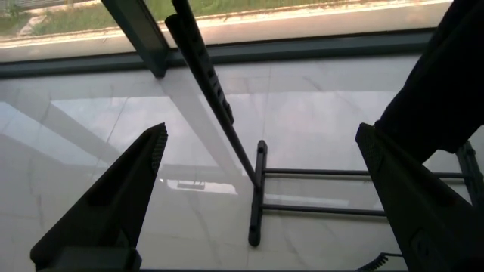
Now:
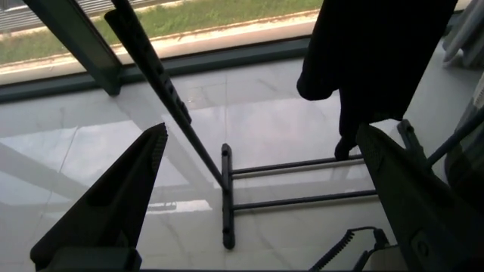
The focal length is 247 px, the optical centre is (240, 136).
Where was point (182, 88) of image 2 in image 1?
[224, 77]
